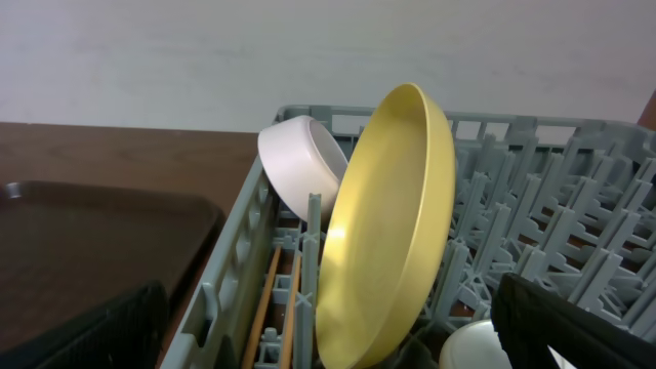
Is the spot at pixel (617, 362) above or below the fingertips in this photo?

Below

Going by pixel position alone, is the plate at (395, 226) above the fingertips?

Yes

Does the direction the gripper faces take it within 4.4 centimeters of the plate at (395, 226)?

No

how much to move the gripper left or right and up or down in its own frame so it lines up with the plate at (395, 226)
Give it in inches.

2.0 right; 2.3 down

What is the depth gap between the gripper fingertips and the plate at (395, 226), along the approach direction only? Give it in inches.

5.4

